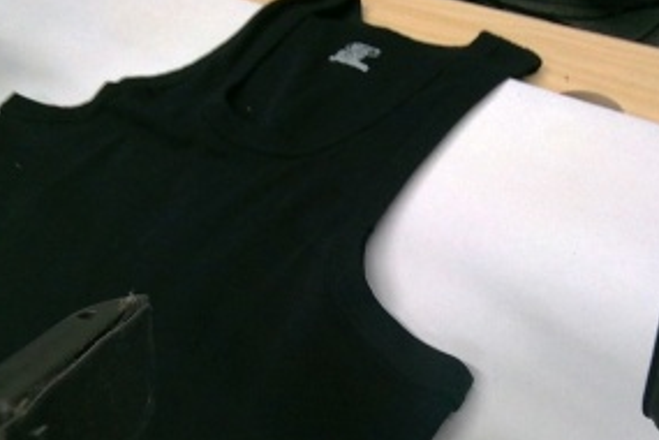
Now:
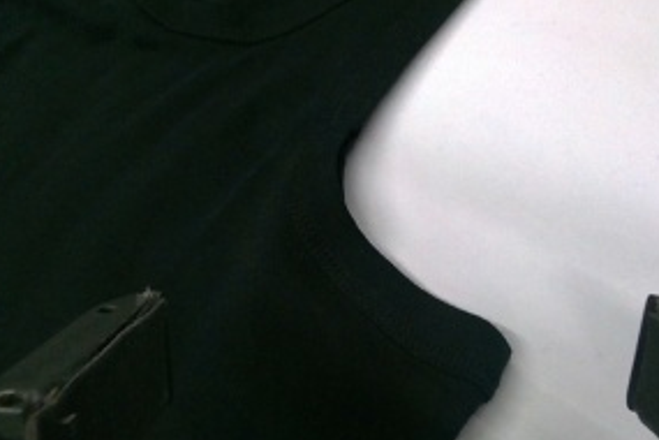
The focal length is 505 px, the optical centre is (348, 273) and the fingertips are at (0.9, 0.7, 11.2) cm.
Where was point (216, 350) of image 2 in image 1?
[275, 377]
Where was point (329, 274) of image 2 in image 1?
[354, 326]
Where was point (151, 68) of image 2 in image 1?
[220, 171]
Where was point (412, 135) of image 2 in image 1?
[410, 231]
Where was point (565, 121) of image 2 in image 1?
[514, 226]
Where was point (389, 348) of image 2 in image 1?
[393, 375]
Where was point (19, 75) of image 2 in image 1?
[117, 169]
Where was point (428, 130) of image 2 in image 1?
[421, 228]
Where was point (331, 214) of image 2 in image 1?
[356, 285]
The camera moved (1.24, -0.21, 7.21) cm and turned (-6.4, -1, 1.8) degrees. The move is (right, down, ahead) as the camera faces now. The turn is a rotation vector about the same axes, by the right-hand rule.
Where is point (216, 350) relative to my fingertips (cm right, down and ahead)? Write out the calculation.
Same point in image 1: (275, 377)
Lens distortion: small
With the camera's turn undone = (275, 377) rotated by (6.4, 1, -1.8) degrees = (287, 321)
Shift in x = 287 - 216 = 71 px
Pixels from centre = 287 - 348 = -61 px
Depth = (focal length * move right - pixels from centre * move ahead) / shift = (505 * 1.24 - (-61) * 7.21) / 71 = (626.2 - (-439.81)) / 71 = 1066.01 / 71 = 15.0 cm
Right of the camera = (x - centre x) * depth / focal length = (216 - 348) * 15.0 / 505 = -3.9 cm
Down from the camera = (y - centre y) * depth / focal length = (350 - 273) * 15.0 / 505 = 2.3 cm
Offset = (right, down, depth) - fingertips = (-3.9, 2.3, 15.0) - (0.9, 0.7, 11.2) = (-4.8, 1.6, 3.8) cm
Is that point where the fingertips would close? no
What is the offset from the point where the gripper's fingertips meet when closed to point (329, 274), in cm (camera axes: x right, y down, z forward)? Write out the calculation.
Same point in image 1: (354, 326)
Lens distortion: small
With the camera's turn undone = (354, 326) rotated by (6.4, 1, -1.8) degrees = (364, 269)
Shift in x = 364 - 329 = 35 px
Pixels from centre = 364 - 348 = 16 px
Depth = (focal length * move right - pixels from centre * move ahead) / shift = (505 * 1.24 - 16 * 7.21) / 35 = (626.2 - 115.36) / 35 = 510.84 / 35 = 14.6 cm
Right of the camera = (x - centre x) * depth / focal length = (329 - 348) * 14.6 / 505 = -0.5 cm
Down from the camera = (y - centre y) * depth / focal length = (274 - 273) * 14.6 / 505 = 0.0 cm
Offset = (right, down, depth) - fingertips = (-0.5, 0.0, 14.6) - (0.9, 0.7, 11.2) = (-1.4, -0.7, 3.4) cm
Is that point where the fingertips would close? no
